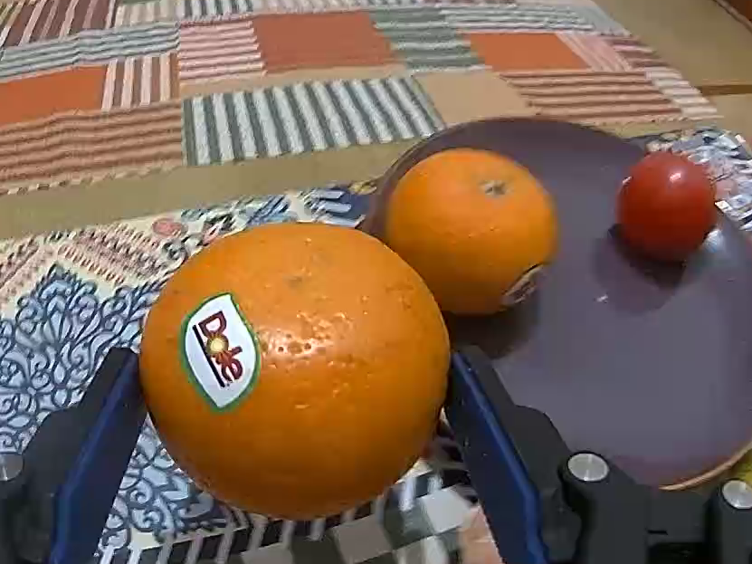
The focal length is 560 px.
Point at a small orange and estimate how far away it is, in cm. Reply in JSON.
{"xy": [470, 215], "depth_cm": 17.7}
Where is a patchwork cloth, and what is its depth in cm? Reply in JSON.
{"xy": [198, 52], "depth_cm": 72.9}
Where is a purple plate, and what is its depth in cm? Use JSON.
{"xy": [656, 367], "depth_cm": 18.0}
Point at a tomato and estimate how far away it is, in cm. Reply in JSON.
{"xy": [666, 195], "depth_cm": 19.8}
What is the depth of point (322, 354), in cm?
9.3
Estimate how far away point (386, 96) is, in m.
0.66
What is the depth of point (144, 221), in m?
0.26
